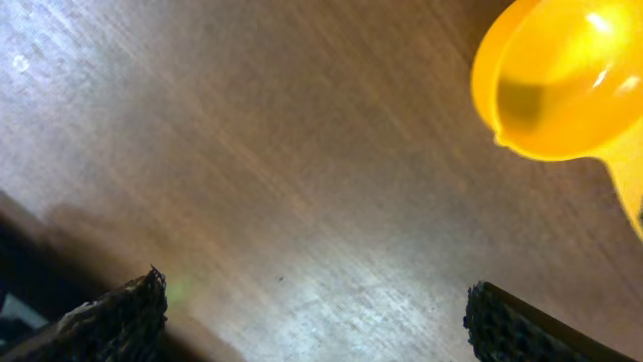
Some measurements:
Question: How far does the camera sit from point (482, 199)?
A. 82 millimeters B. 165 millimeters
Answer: B

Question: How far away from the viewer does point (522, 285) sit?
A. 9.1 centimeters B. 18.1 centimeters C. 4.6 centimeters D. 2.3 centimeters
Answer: B

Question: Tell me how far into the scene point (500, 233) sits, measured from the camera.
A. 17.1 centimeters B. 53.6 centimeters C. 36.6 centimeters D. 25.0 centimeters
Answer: A

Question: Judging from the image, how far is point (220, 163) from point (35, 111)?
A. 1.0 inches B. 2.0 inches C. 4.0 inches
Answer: C

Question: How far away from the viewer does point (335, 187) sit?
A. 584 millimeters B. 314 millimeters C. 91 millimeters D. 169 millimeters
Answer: D

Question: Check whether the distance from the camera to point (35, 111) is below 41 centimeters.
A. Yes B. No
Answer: A

